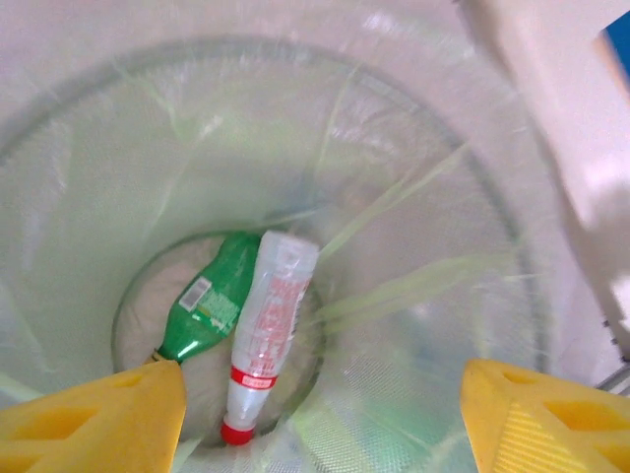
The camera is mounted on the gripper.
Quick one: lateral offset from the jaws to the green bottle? 10.0 cm to the left
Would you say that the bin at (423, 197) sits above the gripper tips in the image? Yes
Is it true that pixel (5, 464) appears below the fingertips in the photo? Yes
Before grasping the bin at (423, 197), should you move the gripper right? Yes
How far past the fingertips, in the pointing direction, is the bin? 15.3 cm
